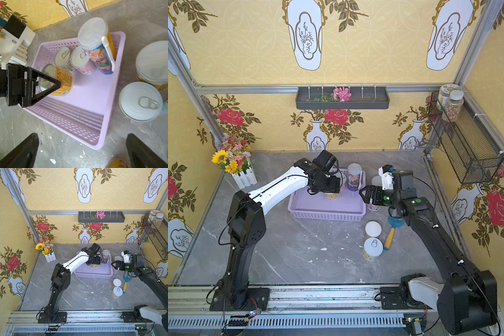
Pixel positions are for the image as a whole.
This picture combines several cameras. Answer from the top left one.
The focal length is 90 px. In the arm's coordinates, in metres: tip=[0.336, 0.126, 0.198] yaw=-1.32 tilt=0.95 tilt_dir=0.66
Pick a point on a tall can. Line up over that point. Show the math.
Tall can: pixel (100, 58)
Where the gripper would land: (108, 131)
Gap right in the image ≈ 0.002 m
Gap up in the image ≈ 0.145 m
Image right, in the arm's axes = (cos(yaw), sin(yaw)) = (cos(-1.32), sin(-1.32)) = (0.248, -0.969)
Image up, in the arm's axes = (-sin(yaw), cos(yaw)) = (0.969, 0.248)
Move = gap right × image right + gap up × image up = 0.002 × (0.248, -0.969) + 0.145 × (0.969, 0.248) = (0.141, 0.034) m
Target = tip + move = (0.336, 0.126) + (0.141, 0.034) = (0.477, 0.160) m
Length of the move = √(0.141² + 0.034²) = 0.145 m
Already lined up (within 0.02 m)? 0.145 ≥ 0.02, so no
